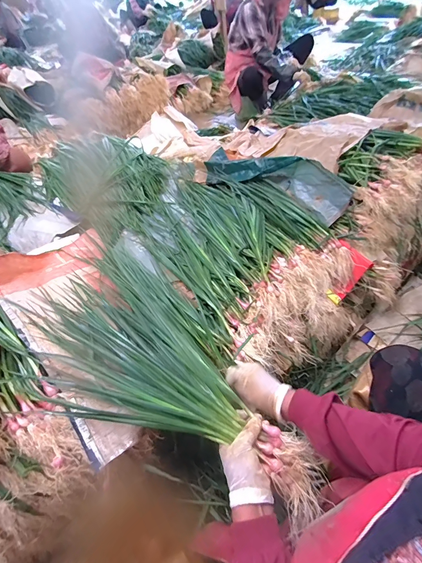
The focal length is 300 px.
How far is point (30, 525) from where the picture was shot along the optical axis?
1.738 ft

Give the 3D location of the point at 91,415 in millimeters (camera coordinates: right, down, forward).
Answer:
(-193, 216, 491)

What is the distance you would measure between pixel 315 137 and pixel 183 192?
48.2cm

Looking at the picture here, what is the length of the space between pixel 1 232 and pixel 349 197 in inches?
44.15

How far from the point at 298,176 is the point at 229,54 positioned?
5.425 ft

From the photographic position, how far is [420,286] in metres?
1.075

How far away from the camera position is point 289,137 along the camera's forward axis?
1.081 m

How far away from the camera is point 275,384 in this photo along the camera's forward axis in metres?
0.515

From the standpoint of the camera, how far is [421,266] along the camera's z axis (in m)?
1.163

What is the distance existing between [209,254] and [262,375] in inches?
15.00

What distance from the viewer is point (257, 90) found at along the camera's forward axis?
6.609ft

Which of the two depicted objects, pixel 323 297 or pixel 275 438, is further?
pixel 323 297

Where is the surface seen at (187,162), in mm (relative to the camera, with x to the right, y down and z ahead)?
(-87, -436, 1119)

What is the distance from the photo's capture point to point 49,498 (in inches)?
20.02

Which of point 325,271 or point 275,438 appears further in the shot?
point 325,271

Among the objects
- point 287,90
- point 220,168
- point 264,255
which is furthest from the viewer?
point 287,90

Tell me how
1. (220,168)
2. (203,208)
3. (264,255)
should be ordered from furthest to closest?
1. (220,168)
2. (203,208)
3. (264,255)

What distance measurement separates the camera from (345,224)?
36.05 inches

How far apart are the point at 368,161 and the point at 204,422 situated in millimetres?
876

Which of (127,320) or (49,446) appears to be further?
(127,320)

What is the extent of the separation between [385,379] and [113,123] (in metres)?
2.318

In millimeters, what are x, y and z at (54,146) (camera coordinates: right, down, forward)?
(-597, -517, 1163)

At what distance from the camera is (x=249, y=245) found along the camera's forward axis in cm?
82.3
